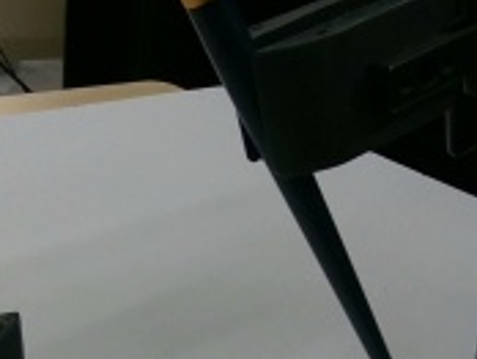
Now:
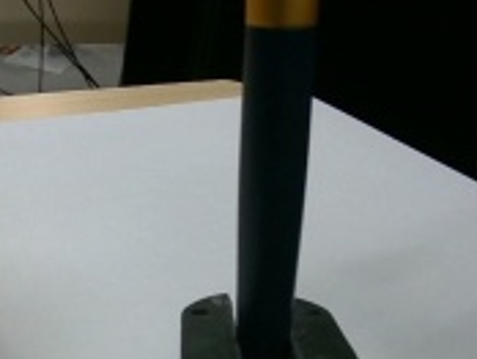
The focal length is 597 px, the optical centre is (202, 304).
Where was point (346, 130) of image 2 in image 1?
hidden
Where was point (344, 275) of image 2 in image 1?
[256, 253]
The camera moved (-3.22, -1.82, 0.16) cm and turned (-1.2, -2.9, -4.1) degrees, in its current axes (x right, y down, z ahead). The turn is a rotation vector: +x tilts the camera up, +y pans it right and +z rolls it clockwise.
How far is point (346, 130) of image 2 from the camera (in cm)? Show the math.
Match in image 1: hidden, so can't triangulate
Depth ≈ 57.4 cm
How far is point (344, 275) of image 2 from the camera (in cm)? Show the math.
Match in image 1: (256, 253)
Lens distortion: small
Without the rotation = (256, 253) rotated by (1.2, 2.9, 4.1) degrees = (291, 245)
Disparity in x = 291 − 344 = -53 px
Pixels from centre = 291 − 202 = 89 px
Depth = (focal length × move right − pixels from centre × move ahead) / disparity = (597 × (-3.22) − 89 × 0.16) / (-53) = (-1922.34 − 14.24) / (-53) = -1936.58 / (-53) = 36.5 cm
